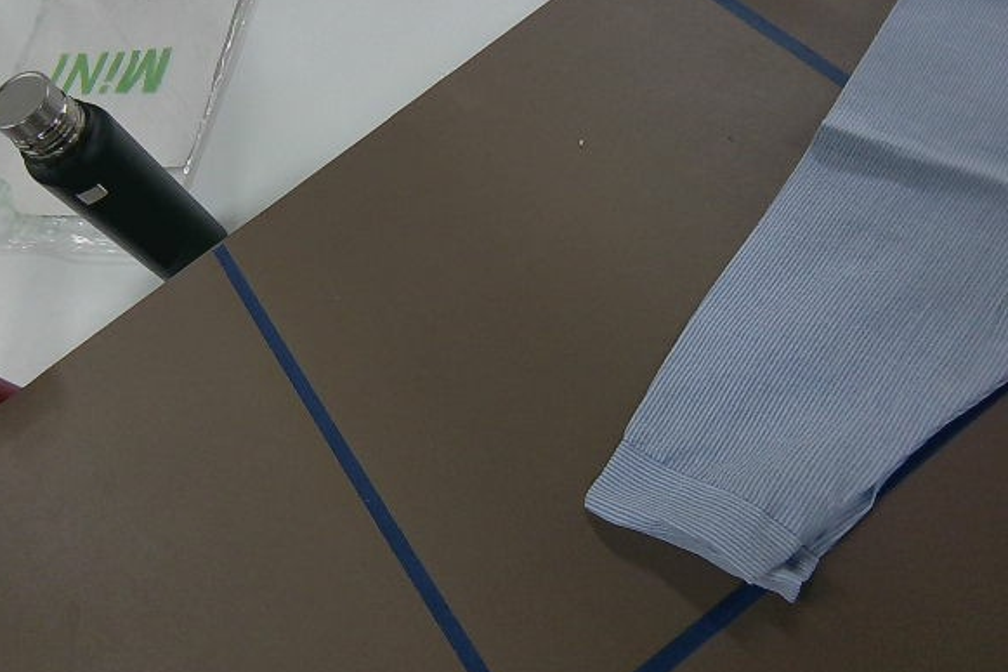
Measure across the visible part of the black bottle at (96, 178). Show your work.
Physical size ≈ 6.7 cm
Edges: (70, 205), (135, 140)
Size in pixels = √((135 - 70)² + (205 - 140)²) = 92 px
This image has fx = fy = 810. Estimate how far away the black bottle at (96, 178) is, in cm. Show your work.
Depth = focal length · physical size / size in pixels = 810 · 6.7 / 92 = 59.0 cm
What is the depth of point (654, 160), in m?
0.537
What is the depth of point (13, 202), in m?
0.834
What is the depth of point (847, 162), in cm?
49.8
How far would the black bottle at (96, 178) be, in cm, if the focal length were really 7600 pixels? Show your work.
Depth = focal length · physical size / size in pixels = 7600 · 6.7 / 92 = 553.5 cm
